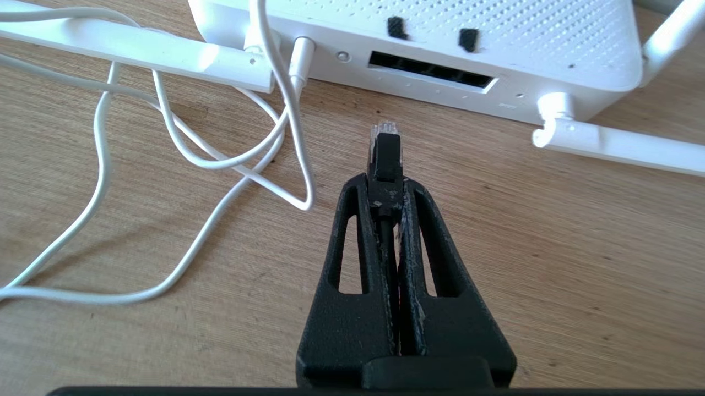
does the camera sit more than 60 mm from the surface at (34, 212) yes
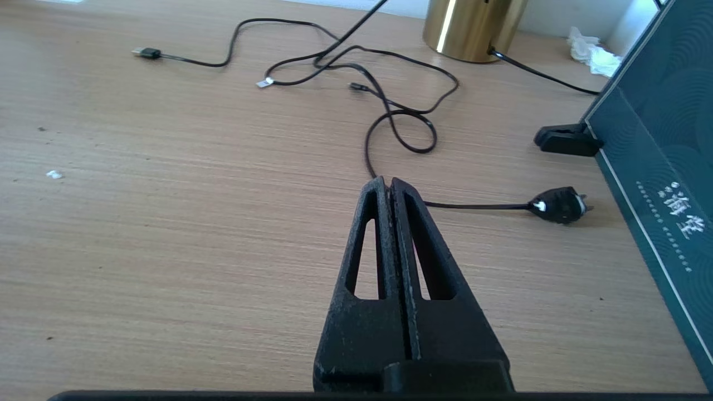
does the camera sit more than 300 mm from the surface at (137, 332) no
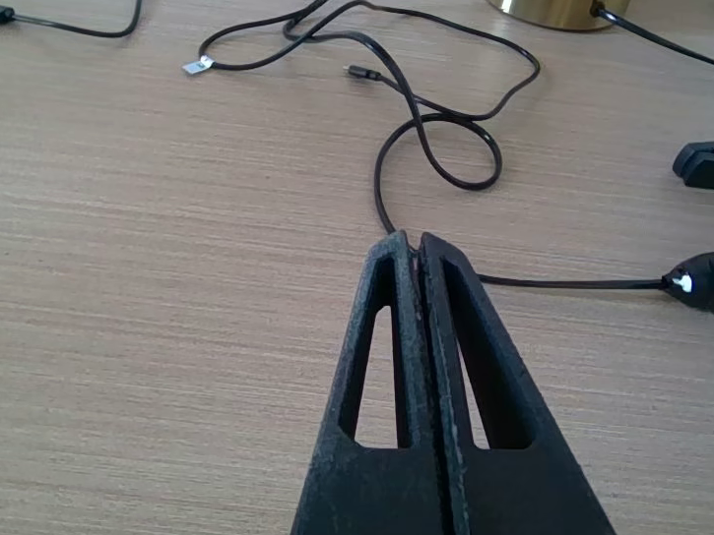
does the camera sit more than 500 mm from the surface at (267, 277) no
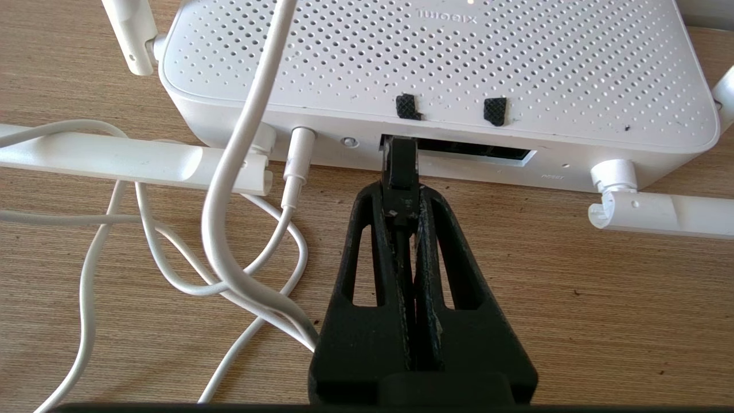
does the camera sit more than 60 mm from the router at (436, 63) yes
